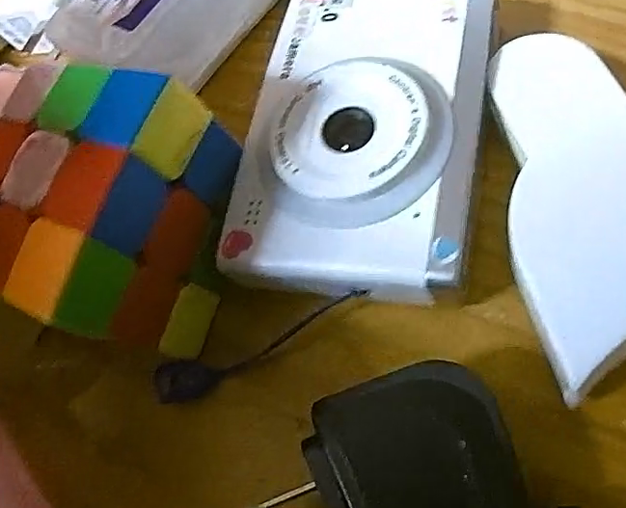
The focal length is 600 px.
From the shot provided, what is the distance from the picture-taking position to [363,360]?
137 millimetres

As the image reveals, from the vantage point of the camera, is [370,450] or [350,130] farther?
[350,130]

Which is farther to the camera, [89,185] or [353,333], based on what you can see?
[353,333]

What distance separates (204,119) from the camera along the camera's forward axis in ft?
0.42

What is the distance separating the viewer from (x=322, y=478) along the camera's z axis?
0.10 meters

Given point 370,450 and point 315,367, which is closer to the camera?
point 370,450

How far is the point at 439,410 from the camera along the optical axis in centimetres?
10.0

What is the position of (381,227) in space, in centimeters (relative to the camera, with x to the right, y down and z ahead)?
(1.4, -0.5, 12.4)

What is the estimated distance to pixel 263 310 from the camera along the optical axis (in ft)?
0.49

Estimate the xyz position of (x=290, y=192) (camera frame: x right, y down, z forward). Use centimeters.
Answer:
(-0.5, -1.4, 13.2)

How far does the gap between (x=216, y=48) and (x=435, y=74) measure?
0.07m

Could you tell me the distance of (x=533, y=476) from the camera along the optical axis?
115 millimetres

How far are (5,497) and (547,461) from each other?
0.15m

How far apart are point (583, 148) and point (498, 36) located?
44 millimetres

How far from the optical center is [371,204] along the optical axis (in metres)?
0.12

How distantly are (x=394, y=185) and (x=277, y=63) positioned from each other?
52 mm

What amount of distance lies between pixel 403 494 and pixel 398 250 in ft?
0.16

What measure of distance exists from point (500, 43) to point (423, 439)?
11.3 centimetres

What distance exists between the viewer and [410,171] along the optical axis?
12.3cm

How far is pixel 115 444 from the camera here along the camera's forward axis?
152mm

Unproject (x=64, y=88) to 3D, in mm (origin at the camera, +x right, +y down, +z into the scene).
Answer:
(-58, -40, 126)
